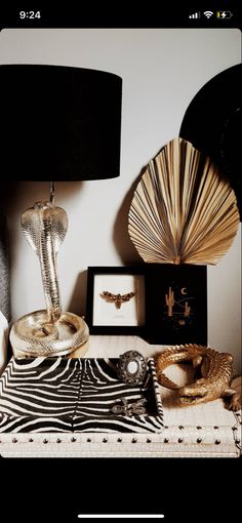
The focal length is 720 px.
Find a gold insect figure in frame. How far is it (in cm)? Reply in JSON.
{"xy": [117, 297], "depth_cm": 183.4}
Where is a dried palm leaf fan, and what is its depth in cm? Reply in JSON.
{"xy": [183, 208], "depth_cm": 181.9}
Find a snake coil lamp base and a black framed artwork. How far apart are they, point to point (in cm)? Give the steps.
Snake coil lamp base: at (51, 319), depth ≈ 175.0 cm
Black framed artwork: at (176, 304), depth ≈ 178.2 cm
Offset in the image plane ≈ 30.8 cm
Depth offset = 178.2 - 175.0 = 3.2 cm
Straight-line distance = √(offset in the image plane² + depth offset²) = √(30.8² + 3.2²) = 31.0 cm
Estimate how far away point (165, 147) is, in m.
1.804
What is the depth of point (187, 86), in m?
1.781
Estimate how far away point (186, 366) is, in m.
1.724
